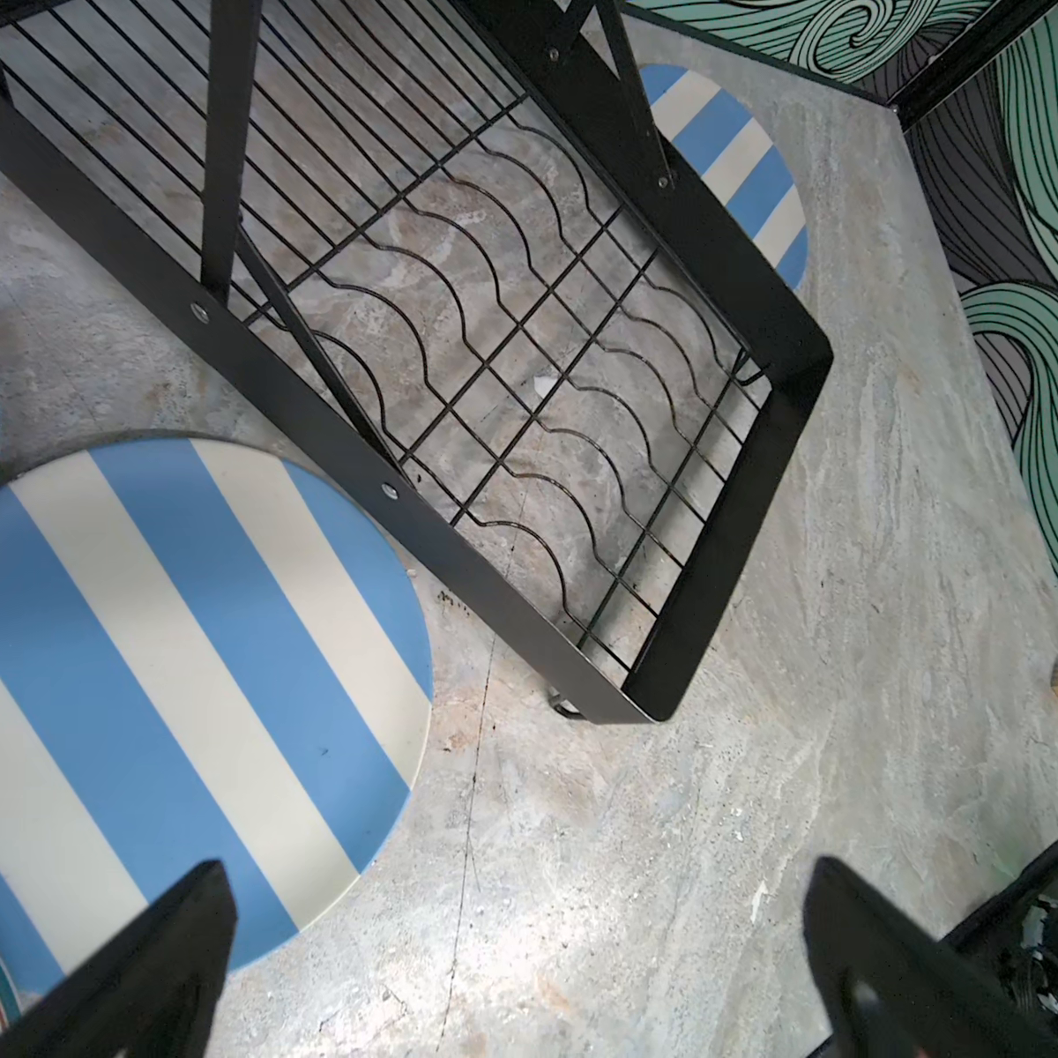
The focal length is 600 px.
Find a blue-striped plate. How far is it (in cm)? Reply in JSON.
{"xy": [710, 126], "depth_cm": 49.4}
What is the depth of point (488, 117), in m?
0.36
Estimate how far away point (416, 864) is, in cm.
27.3
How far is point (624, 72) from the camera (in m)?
0.34
